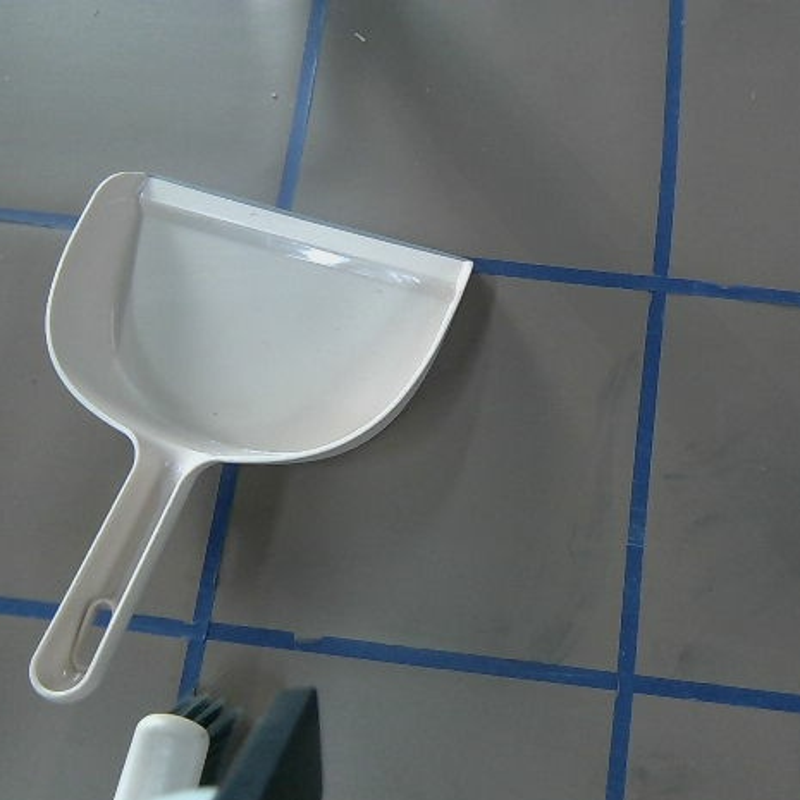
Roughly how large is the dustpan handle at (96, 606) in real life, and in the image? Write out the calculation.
Physical size ≈ 13.4 cm
Edges: (52, 698), (173, 451)
Size in pixels = √((173 - 52)² + (698 - 451)²) = 275 px
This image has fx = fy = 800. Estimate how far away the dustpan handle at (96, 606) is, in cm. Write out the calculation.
Depth = focal length × physical size / size in pixels = 800 × 13.4 / 275 = 39.0 cm
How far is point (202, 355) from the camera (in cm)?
48.6
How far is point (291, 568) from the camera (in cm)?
46.2
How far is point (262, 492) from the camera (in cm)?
47.1
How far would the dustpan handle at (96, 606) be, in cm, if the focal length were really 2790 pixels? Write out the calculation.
Depth = focal length × physical size / size in pixels = 2790 × 13.4 / 275 = 135.9 cm
